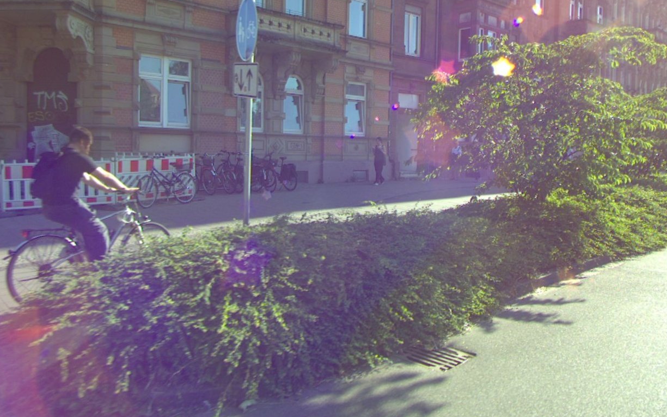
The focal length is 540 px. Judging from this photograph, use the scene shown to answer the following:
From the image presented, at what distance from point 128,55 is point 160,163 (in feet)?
13.0

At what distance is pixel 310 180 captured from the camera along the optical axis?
62.4ft

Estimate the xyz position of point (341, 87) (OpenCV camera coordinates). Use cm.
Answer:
(29, -432, 1987)

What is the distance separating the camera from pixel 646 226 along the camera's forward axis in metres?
9.37

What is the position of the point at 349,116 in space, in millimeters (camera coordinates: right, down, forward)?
(601, -3448, 20905)

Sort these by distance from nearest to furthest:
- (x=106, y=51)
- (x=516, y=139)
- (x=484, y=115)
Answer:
(x=516, y=139), (x=484, y=115), (x=106, y=51)

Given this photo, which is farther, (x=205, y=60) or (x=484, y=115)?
(x=205, y=60)

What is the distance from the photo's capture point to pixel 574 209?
8.18 m

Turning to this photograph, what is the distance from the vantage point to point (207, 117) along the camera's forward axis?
1618cm

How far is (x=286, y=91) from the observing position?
1812cm

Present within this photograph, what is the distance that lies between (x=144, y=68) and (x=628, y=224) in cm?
1236

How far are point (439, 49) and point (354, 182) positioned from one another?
28.1 ft

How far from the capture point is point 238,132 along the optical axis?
56.0 ft

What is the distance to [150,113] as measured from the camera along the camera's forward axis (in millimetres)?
15359

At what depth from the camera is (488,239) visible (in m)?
6.47

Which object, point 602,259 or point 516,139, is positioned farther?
point 516,139

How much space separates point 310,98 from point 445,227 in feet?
44.9

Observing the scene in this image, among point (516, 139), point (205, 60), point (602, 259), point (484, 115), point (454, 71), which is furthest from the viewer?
point (205, 60)

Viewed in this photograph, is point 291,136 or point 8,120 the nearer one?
point 8,120

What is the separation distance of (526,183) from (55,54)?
1230 cm

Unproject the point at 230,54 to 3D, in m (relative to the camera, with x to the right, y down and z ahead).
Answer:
(-3.25, -4.67, 16.52)

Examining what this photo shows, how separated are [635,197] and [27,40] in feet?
48.7

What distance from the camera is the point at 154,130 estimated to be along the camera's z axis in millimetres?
15177
